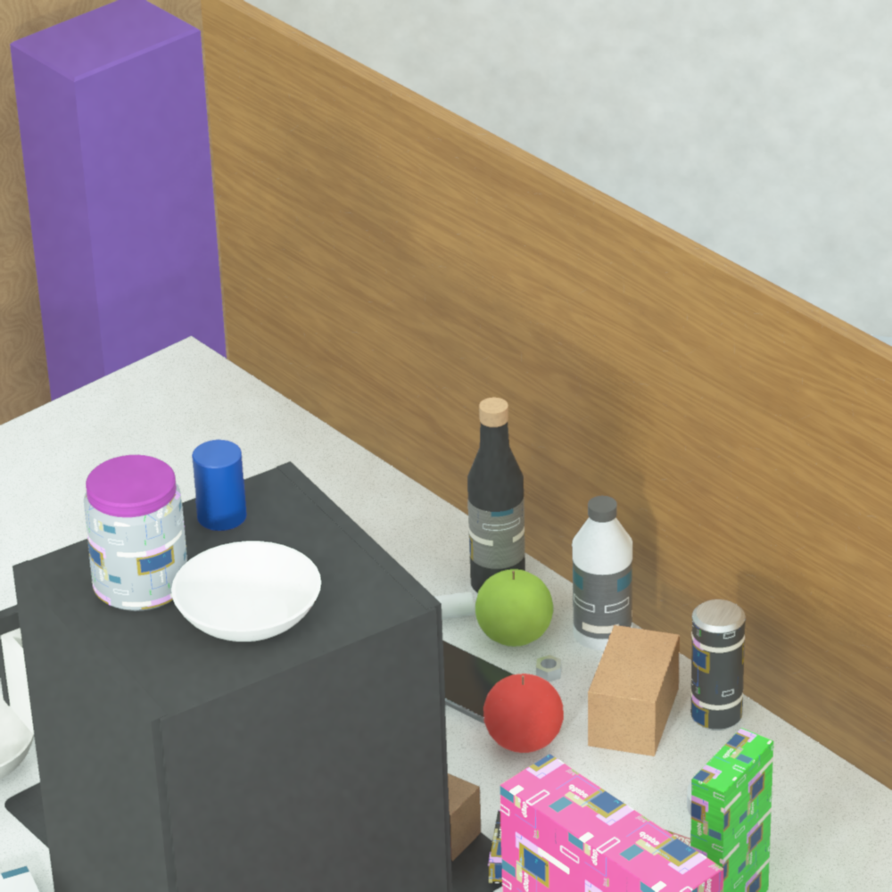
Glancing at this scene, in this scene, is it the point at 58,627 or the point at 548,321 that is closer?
the point at 58,627

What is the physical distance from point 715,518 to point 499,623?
0.822 feet

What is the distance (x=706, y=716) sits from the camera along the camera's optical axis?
132.32 inches

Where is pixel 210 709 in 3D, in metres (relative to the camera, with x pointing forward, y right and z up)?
(2.816, -0.201, -0.225)

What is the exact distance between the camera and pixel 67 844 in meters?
3.11

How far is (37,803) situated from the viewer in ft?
10.86

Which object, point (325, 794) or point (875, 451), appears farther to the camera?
point (875, 451)

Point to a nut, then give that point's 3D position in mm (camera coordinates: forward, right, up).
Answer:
(549,668), at (3464, 108, -233)

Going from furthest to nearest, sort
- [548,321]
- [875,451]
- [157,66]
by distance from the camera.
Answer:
[157,66] → [548,321] → [875,451]

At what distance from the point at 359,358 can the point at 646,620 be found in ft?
1.63

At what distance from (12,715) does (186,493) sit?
45.0cm

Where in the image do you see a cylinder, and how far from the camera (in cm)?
[218, 484], 298.2 cm

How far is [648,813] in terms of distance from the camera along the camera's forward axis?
327.2 centimetres

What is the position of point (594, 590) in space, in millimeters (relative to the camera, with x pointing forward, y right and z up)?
(3444, 155, -151)

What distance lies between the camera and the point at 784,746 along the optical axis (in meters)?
3.35

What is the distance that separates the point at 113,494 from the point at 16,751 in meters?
0.59

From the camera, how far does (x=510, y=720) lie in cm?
330.8

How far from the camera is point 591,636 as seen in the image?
11.416ft

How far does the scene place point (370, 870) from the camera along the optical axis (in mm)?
3024
